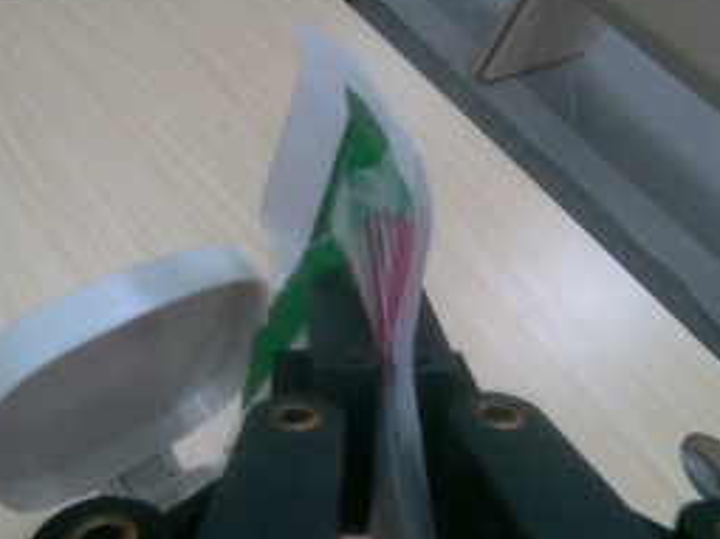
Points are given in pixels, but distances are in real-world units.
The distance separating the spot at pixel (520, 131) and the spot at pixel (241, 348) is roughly 1618 mm.
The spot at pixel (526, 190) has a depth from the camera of 490 mm.
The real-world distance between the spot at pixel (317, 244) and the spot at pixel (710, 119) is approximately 2297 mm.
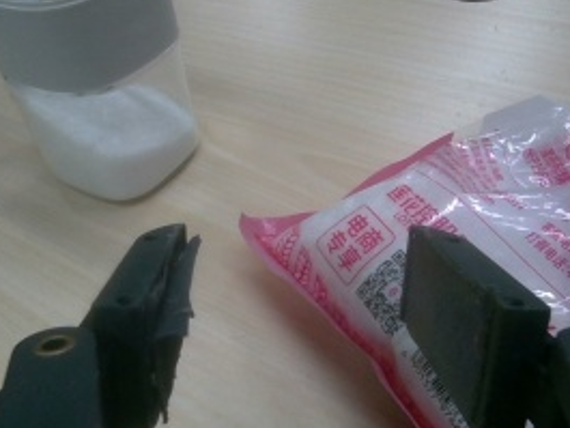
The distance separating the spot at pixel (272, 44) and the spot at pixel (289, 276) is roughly 234 mm.
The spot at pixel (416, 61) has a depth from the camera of 329 mm.
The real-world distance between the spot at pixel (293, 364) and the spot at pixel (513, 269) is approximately 84 mm.
